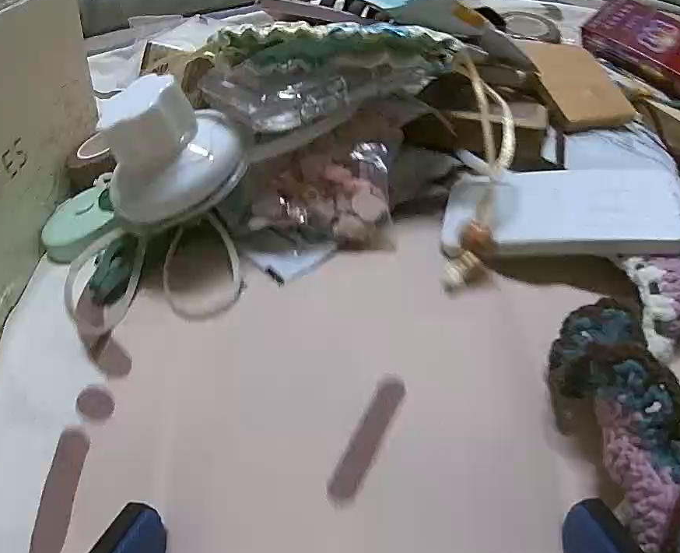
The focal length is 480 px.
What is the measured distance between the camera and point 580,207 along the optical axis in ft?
0.487

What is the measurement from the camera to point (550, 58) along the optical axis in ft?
0.666

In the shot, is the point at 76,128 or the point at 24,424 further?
the point at 76,128

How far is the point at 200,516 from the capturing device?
0.098 meters

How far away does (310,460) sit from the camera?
4.18 inches

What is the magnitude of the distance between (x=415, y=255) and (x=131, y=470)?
107mm

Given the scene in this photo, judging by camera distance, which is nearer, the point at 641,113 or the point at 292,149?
the point at 292,149

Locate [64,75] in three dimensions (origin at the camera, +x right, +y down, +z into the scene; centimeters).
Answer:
(-14.2, -11.3, 20.6)

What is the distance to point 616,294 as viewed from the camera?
0.440ft

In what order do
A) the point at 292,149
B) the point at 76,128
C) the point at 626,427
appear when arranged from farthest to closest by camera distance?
the point at 76,128, the point at 292,149, the point at 626,427

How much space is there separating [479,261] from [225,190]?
84 mm

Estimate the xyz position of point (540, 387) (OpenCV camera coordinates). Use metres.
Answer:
(0.052, 0.027, 0.113)

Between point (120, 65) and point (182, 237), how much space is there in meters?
0.272

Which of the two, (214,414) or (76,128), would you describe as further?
(76,128)

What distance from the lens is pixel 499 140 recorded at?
184 mm

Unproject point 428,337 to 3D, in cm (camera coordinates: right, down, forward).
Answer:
(2.4, 1.7, 13.0)

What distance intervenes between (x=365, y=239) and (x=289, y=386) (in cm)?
6.2

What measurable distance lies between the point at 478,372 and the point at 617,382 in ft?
0.128

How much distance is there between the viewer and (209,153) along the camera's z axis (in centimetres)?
14.6

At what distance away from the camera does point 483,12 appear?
22.8cm

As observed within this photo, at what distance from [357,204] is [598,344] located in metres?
0.089

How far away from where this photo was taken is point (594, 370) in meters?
0.093

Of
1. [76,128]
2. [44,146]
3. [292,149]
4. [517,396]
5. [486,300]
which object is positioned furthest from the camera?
[76,128]
